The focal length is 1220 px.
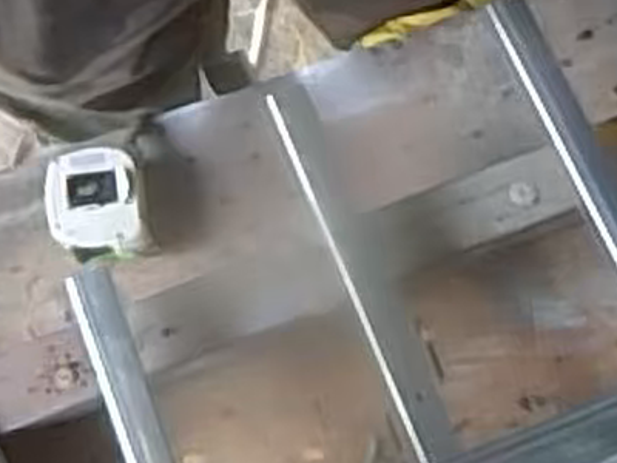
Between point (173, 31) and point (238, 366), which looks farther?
point (173, 31)

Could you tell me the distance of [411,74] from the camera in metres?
0.719

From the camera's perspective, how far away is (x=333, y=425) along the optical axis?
2.188 feet

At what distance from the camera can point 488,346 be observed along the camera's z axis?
68.0cm

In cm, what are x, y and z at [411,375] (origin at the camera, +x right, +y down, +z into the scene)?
(4.9, 6.9, 59.7)

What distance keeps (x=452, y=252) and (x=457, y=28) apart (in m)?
0.152

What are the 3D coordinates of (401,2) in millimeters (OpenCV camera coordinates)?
(80, -197, 1048)

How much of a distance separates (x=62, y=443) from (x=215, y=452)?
3.19 inches

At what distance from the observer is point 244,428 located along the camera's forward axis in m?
0.663

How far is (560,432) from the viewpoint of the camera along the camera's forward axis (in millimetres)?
575

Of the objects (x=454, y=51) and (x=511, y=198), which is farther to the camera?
(x=454, y=51)

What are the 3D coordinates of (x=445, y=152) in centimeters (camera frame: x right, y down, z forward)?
(7.9, -4.6, 71.0)

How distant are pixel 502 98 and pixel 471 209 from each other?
8.8 cm

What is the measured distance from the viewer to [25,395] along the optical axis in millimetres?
628

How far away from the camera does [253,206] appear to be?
0.695 metres

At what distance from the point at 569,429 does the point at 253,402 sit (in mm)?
175

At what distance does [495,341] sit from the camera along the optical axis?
2.230ft

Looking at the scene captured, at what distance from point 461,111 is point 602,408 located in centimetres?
20.7

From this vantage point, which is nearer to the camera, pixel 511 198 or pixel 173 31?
pixel 511 198

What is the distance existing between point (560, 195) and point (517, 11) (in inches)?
3.92

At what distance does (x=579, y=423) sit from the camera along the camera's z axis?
578mm
